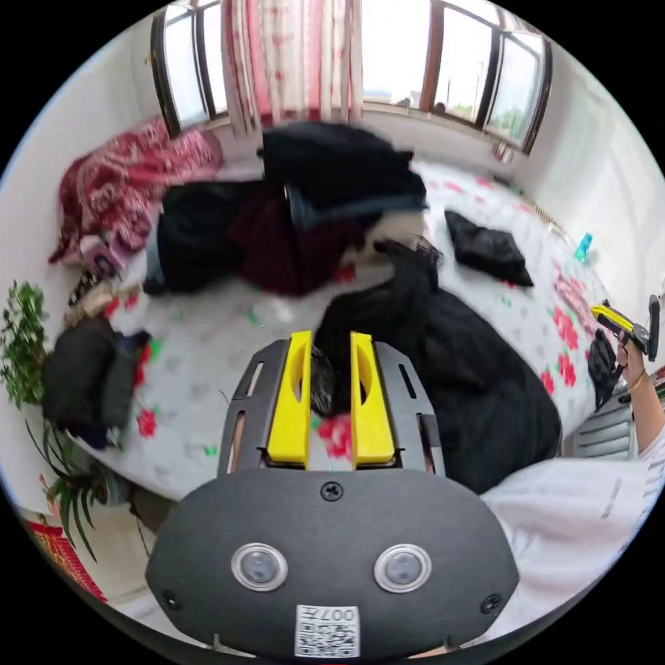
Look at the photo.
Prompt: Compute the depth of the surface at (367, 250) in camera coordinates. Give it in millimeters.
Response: approx. 678 millimeters

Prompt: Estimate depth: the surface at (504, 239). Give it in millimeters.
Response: approx. 709 millimeters

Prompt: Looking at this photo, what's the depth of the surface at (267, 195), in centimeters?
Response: approx. 55.3 centimeters

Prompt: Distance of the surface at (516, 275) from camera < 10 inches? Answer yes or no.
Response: no

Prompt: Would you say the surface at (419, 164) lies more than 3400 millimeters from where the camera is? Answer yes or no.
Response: no

